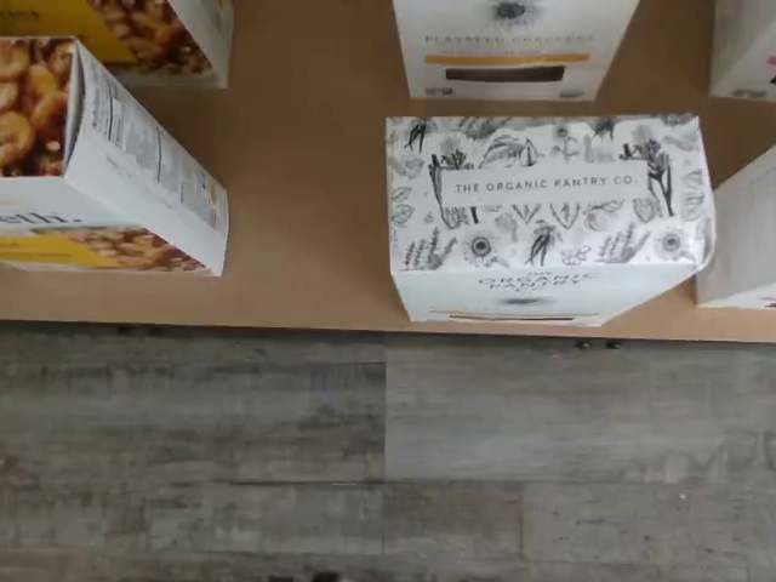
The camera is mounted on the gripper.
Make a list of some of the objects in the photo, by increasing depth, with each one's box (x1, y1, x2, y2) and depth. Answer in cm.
- white patterned cracker box: [387, 115, 715, 326]; 27.7 cm
- white patterned cracker box: [0, 38, 228, 275]; 29.5 cm
- white patterned cracker box: [697, 148, 776, 309]; 38.4 cm
- white patterned cracker box: [394, 0, 639, 101]; 40.7 cm

